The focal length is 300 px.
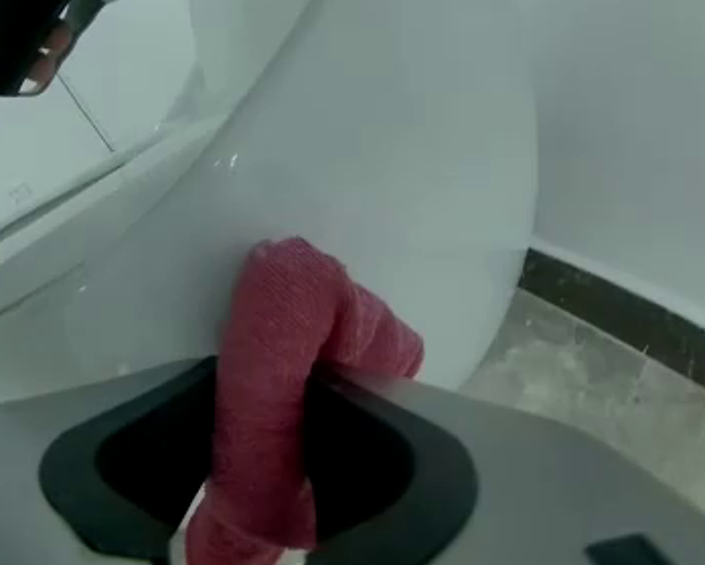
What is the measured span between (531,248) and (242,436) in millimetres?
554

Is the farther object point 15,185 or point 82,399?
point 15,185

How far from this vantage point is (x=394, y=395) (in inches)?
3.20

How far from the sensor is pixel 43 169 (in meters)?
0.505

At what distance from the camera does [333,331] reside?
0.320ft

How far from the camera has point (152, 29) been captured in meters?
0.506

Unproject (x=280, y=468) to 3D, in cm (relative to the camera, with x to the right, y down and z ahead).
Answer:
(-2.0, 6.1, 9.3)

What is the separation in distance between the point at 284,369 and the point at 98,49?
0.930 m

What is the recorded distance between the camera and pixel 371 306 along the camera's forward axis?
106 millimetres

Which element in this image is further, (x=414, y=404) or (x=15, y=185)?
(x=15, y=185)

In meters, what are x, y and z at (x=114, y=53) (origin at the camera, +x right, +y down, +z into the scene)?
(-0.586, -0.580, 0.480)

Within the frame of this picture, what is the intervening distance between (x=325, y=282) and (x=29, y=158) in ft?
3.132

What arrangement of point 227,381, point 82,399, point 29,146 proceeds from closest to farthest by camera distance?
point 82,399
point 227,381
point 29,146

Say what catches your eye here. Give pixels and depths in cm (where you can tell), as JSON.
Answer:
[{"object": "toilet", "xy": [426, 69]}, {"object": "pinkish-red cloth", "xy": [282, 393], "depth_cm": 8.7}]

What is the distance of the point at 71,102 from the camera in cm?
47.3

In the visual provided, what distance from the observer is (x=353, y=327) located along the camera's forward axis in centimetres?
9.9

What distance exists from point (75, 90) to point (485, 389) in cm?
108.8

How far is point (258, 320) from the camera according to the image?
0.086 meters
